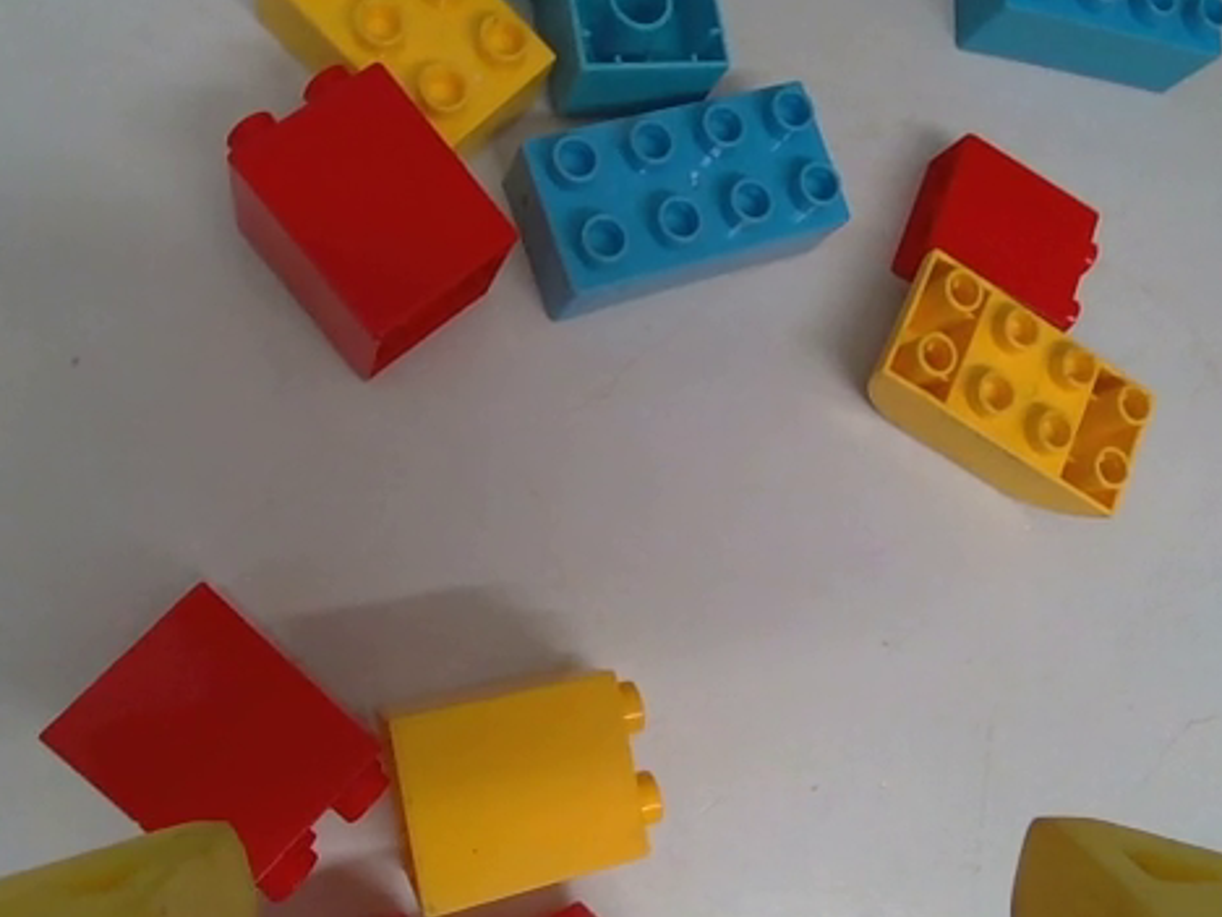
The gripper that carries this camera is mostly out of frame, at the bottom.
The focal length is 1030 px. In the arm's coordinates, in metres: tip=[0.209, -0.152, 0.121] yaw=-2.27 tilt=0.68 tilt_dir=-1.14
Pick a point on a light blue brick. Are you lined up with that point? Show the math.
Light blue brick: at (627, 16)
Spot straight below the gripper: (478, 783)
Offset right in the picture: about 0.031 m
Offset up in the picture: about 0.149 m
Picture right, in the arm's axes = (cos(yaw), sin(yaw)) = (cos(-2.27), sin(-2.27)) = (-0.644, -0.765)
Picture up, in the arm's axes = (-sin(yaw), cos(yaw)) = (0.765, -0.644)
Move = offset right * picture right + offset up * picture up = 0.031 * (-0.644, -0.765) + 0.149 * (0.765, -0.644) = (0.094, -0.120) m
Goal = tip + move = (0.209, -0.152) + (0.094, -0.120) = (0.303, -0.272) m
Distance to move = sqrt(0.094^2 + (-0.120)^2) = 0.152 m
Lined up (within 0.02 m)? 0.152 >= 0.02, so no
